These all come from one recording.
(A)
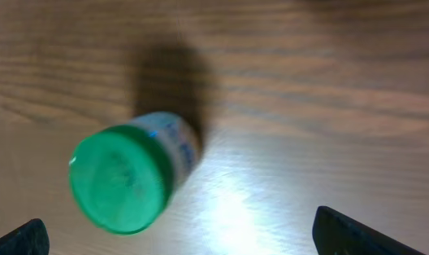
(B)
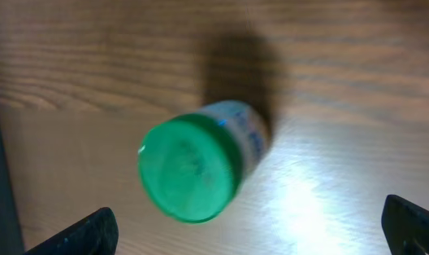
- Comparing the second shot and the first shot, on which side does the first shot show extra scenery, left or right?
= right
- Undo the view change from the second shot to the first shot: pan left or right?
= left
